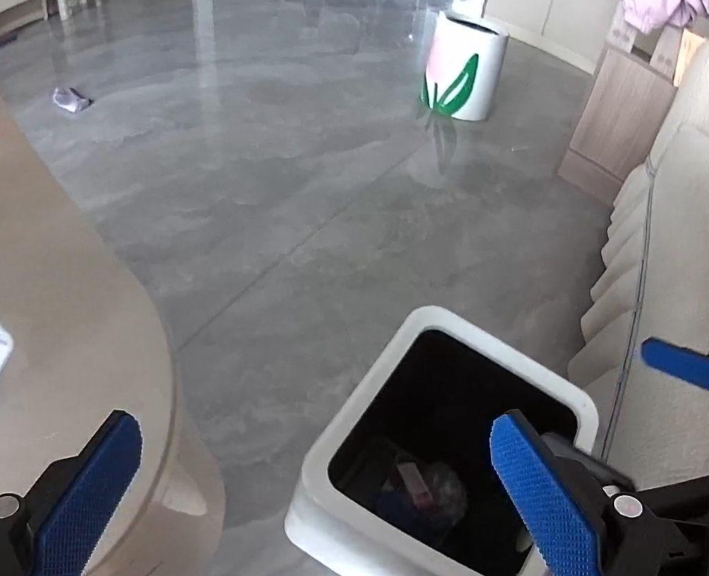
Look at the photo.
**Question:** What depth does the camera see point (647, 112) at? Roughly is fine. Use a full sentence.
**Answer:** Relative to the camera, point (647, 112) sits at a depth of 85 centimetres.

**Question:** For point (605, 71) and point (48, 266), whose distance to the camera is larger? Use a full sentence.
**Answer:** Between point (605, 71) and point (48, 266), the one lying at greater depth is point (605, 71).

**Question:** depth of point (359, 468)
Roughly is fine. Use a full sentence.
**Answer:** The distance from the camera to point (359, 468) is 54 centimetres.

